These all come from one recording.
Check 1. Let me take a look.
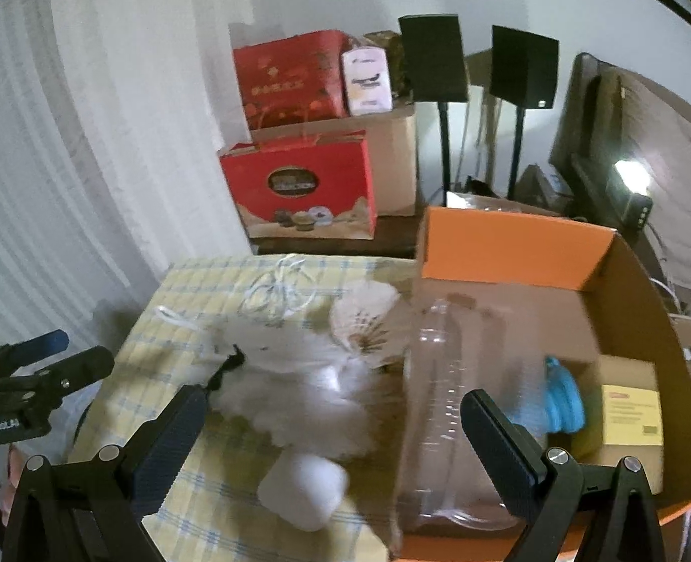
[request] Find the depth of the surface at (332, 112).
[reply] about 593mm
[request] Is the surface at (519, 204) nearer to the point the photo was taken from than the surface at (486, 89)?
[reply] yes
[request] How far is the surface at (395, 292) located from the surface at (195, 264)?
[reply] about 333mm
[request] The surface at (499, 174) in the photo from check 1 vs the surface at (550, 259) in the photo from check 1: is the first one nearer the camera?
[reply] no
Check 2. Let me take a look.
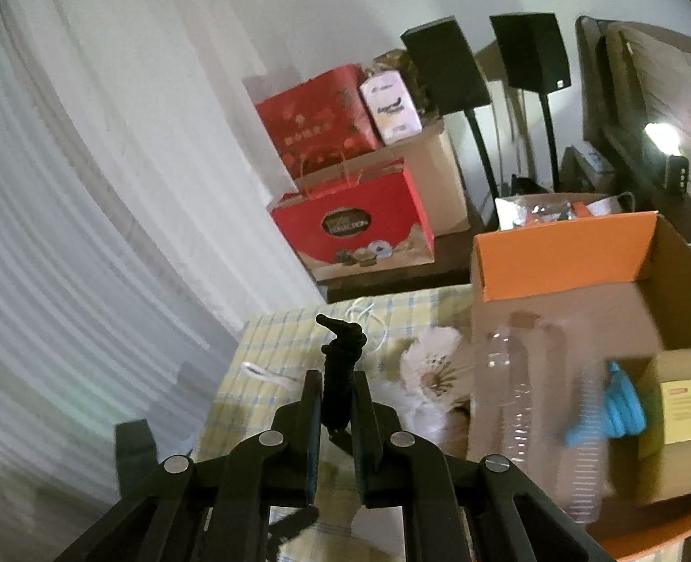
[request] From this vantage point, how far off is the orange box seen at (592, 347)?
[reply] about 234mm
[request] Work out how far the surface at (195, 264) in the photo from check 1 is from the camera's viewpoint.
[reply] about 438mm
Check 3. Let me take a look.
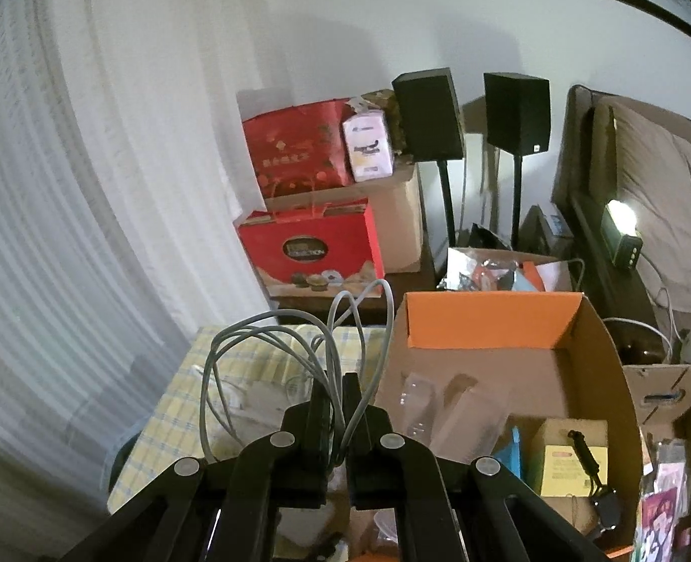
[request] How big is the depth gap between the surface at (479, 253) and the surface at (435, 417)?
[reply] about 412mm
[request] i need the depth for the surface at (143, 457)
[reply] about 331mm
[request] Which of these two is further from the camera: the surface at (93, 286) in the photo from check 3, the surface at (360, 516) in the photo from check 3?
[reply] the surface at (93, 286) in the photo from check 3
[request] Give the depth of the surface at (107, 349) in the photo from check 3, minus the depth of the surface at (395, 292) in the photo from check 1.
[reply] 219mm
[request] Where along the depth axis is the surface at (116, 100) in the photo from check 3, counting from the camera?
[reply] about 327mm
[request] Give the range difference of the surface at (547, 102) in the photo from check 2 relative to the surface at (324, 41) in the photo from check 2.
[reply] about -149mm
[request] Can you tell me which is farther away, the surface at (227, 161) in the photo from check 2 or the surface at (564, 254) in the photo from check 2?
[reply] the surface at (227, 161) in the photo from check 2
